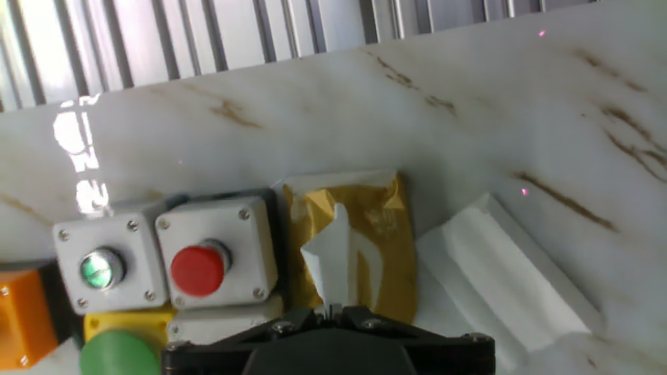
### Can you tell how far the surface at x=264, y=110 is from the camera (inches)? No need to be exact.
15 in.

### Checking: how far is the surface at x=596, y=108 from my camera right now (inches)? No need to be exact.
14 in.

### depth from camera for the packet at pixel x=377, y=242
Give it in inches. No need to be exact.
13 in.

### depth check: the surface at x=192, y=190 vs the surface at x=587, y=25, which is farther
The surface at x=192, y=190.

